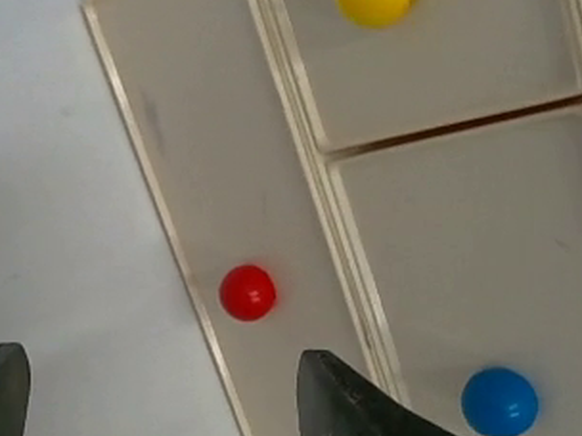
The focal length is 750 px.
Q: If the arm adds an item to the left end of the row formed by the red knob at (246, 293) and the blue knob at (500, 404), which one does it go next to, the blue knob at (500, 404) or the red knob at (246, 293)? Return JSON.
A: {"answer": "the red knob"}
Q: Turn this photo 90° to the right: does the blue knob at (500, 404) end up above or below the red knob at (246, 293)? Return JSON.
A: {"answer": "below"}
